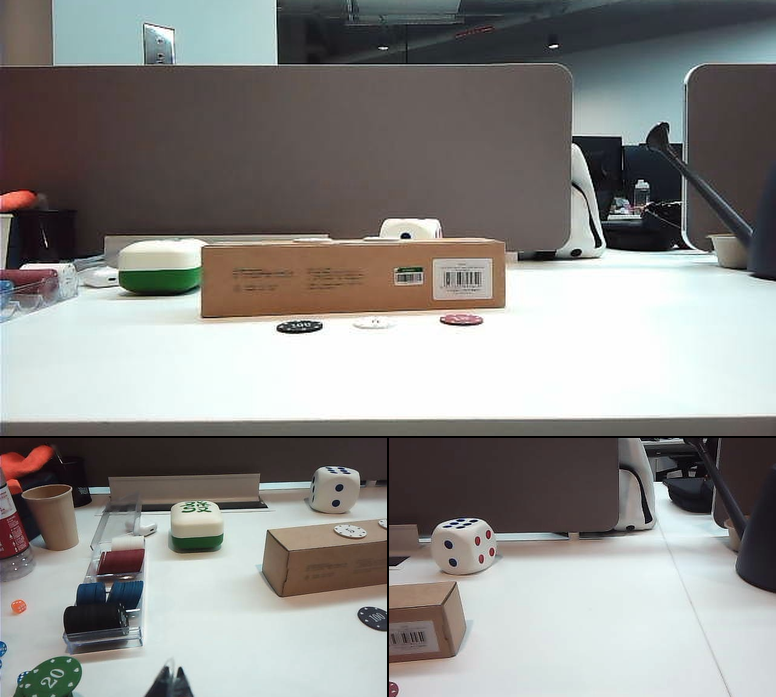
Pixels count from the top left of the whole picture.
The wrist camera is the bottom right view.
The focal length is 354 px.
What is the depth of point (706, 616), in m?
0.477
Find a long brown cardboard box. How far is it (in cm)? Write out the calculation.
Location: (406, 619)
Edge pixels: (406, 584), (411, 660)
Apparent size = √((411 − 406)² + (660 − 584)²) = 76 px
Real size ≈ 9.0 cm
Distance = focal length × real size ÷ apparent size = 354 × 9.0 ÷ 76 = 41.9 cm
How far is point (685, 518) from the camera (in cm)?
93.7
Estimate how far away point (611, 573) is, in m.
0.615
